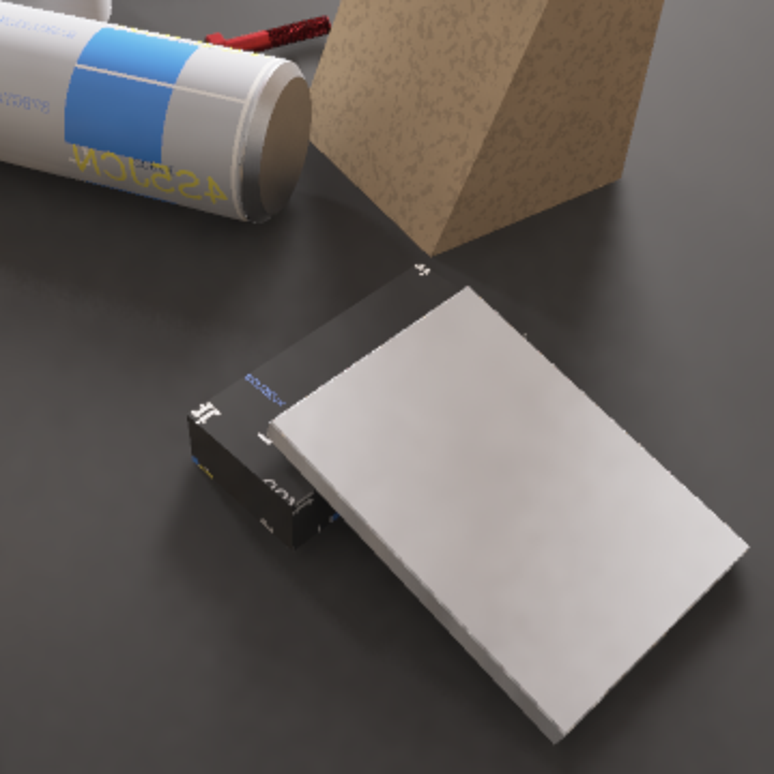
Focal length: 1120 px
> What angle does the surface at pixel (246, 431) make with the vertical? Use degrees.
90
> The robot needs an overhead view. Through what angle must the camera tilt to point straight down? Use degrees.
43
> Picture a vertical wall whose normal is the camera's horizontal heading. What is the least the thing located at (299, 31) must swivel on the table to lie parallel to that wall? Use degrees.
28
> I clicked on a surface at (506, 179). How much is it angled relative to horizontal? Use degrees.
90
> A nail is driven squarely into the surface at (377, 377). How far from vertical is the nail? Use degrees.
14
